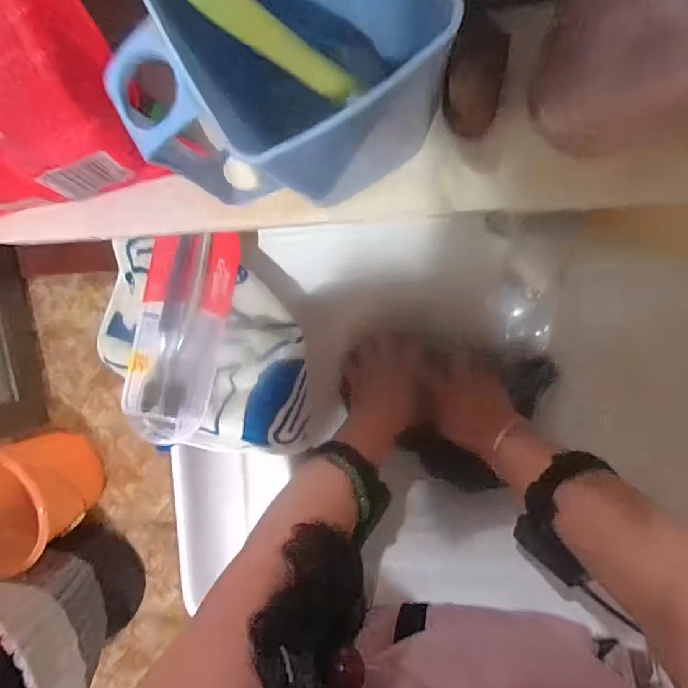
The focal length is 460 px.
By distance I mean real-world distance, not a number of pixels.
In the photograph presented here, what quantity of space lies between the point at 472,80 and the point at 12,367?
5.030 ft

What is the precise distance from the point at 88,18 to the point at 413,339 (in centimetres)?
45.6

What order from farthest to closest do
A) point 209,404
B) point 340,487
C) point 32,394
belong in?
point 32,394
point 209,404
point 340,487

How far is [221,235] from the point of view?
1.447 feet

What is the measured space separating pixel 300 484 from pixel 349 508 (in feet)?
0.155

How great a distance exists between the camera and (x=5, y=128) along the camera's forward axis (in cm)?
17.9

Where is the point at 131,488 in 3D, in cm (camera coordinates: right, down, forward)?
(-67.4, 45.6, 145.1)

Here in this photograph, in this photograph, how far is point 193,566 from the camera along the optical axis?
482mm

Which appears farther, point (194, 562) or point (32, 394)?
point (32, 394)

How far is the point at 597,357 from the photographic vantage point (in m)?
0.528

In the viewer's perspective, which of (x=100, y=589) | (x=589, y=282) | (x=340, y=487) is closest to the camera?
(x=340, y=487)

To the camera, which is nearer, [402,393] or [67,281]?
[402,393]

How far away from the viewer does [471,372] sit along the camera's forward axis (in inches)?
21.76

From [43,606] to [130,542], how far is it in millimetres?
343

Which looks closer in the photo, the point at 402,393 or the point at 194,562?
the point at 194,562

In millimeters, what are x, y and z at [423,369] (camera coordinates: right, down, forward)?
(98, 32, 570)

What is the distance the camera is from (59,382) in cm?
146.6

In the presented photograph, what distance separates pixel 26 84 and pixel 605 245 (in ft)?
1.632

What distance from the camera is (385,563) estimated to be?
0.508m

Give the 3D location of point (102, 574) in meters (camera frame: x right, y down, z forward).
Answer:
(-0.664, 0.634, 1.260)

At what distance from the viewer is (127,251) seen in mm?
458

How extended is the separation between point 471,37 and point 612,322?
40.8 centimetres

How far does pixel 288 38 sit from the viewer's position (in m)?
0.164
